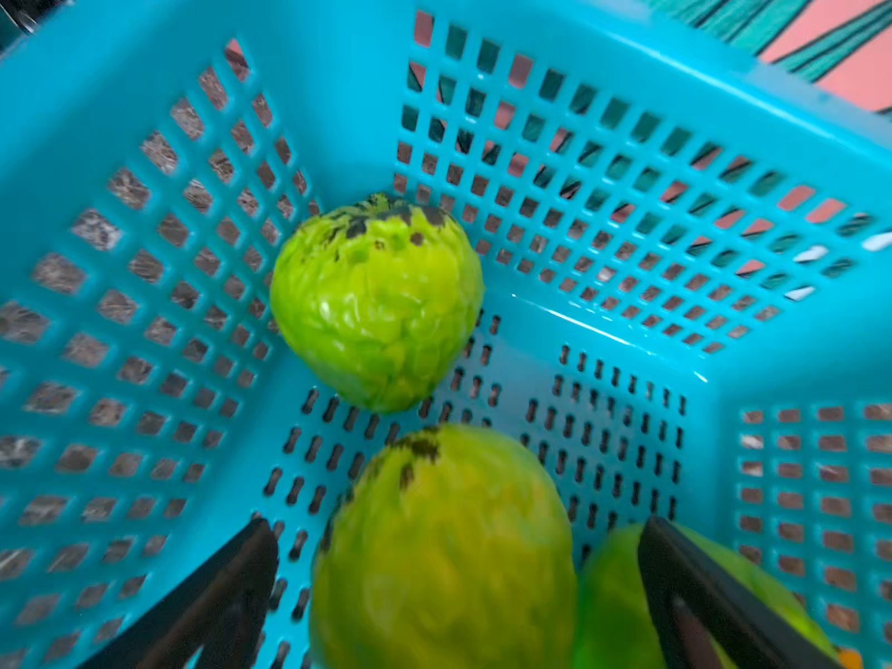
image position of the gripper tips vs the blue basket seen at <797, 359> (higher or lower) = lower
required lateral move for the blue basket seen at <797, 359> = right
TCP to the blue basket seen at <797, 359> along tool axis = 0.067 meters
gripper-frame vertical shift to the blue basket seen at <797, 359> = up: 0.008 meters
